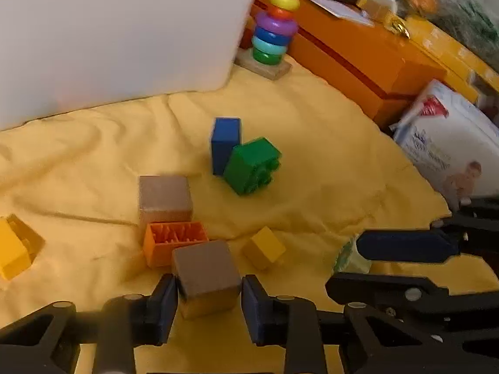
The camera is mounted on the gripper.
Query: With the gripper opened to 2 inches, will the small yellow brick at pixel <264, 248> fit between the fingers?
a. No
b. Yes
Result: b
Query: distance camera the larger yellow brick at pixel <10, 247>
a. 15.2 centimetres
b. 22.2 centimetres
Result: a
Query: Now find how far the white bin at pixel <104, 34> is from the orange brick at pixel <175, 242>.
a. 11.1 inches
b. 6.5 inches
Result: b
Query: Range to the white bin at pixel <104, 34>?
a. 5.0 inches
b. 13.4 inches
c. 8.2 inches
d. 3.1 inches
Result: c
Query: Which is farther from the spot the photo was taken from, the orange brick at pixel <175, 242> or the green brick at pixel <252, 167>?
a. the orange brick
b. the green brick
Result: b
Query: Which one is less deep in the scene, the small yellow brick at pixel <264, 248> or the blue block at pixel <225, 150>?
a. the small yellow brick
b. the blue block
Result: a
